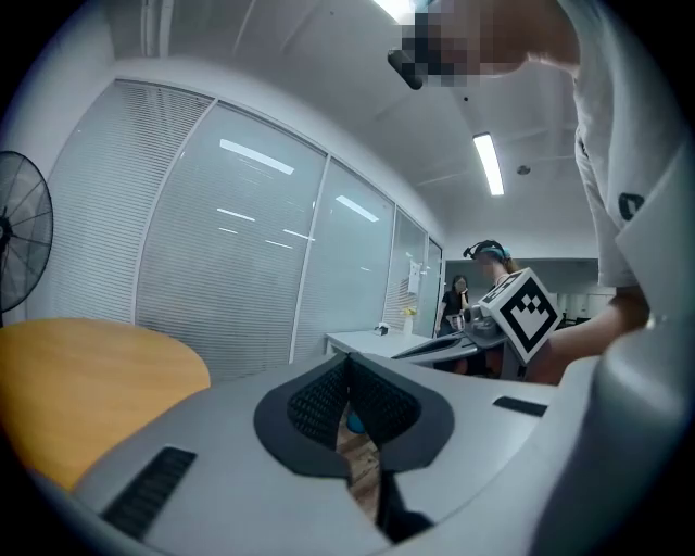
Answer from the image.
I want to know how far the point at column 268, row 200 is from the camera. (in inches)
41 in, roughly.
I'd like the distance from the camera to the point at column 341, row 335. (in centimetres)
I'd estimate 140 cm.
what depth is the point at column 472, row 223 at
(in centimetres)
Looks like 289 cm.
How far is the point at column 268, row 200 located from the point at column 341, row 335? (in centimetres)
They're about 122 cm apart.
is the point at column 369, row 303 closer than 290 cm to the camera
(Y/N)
Y
